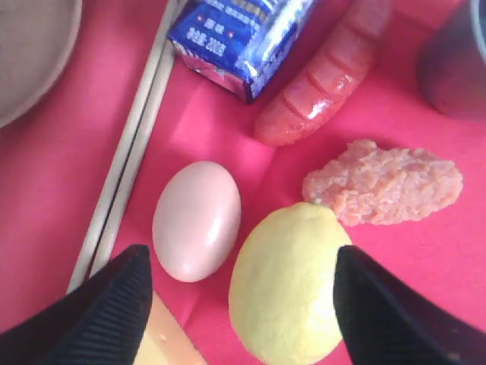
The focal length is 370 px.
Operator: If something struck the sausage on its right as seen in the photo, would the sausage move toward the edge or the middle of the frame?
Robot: the middle
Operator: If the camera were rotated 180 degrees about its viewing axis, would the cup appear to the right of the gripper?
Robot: no
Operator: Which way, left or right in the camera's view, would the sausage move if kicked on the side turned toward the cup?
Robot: left
